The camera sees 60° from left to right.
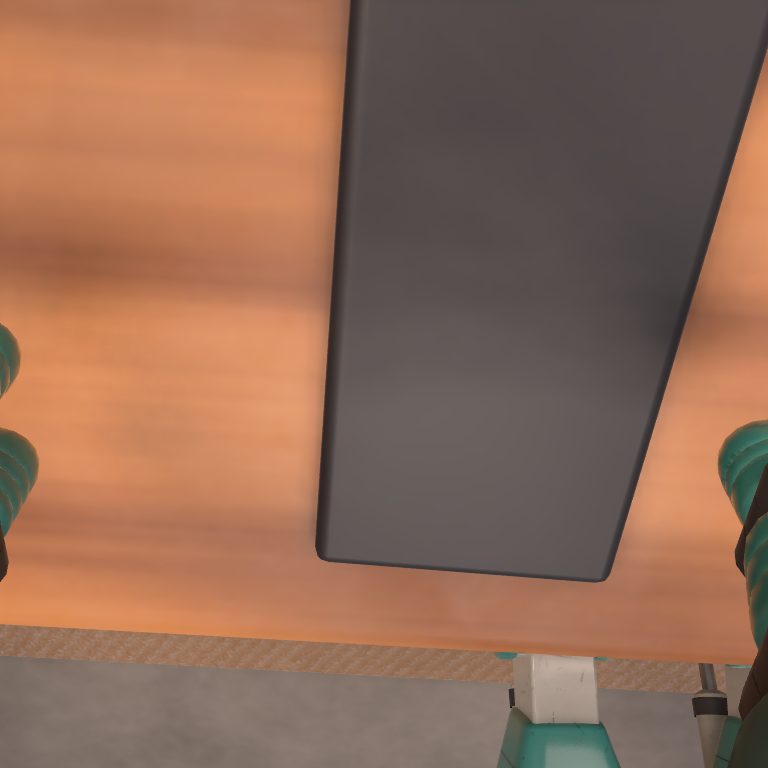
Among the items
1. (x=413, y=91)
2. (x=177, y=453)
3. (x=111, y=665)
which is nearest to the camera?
(x=413, y=91)

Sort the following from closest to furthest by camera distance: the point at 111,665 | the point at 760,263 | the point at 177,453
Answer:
the point at 760,263, the point at 177,453, the point at 111,665

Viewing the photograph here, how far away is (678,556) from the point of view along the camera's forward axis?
183mm

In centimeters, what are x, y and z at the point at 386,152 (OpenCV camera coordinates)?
(0.1, -4.6, 13.1)

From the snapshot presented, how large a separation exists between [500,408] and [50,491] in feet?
0.39

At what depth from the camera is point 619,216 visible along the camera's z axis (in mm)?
137

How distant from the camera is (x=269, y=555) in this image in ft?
0.60

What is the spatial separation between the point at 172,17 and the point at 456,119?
5.9 centimetres

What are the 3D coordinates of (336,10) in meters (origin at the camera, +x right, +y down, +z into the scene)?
(-0.009, -0.072, 0.128)

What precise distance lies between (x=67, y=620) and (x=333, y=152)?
0.15 m

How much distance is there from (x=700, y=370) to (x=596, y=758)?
464mm

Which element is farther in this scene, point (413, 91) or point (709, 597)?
point (709, 597)

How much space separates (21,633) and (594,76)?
4.285 feet

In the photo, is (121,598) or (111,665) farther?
(111,665)

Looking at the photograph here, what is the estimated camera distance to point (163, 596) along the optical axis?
0.620 ft

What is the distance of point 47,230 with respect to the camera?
146mm

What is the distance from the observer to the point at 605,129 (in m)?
0.13

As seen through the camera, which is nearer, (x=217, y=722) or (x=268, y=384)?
(x=268, y=384)

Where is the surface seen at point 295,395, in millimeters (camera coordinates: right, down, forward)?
(-22, 3, 163)

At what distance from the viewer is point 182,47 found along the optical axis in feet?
0.43

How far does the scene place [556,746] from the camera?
0.51 m

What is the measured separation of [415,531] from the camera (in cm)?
17.0

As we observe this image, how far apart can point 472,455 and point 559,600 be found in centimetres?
6.0
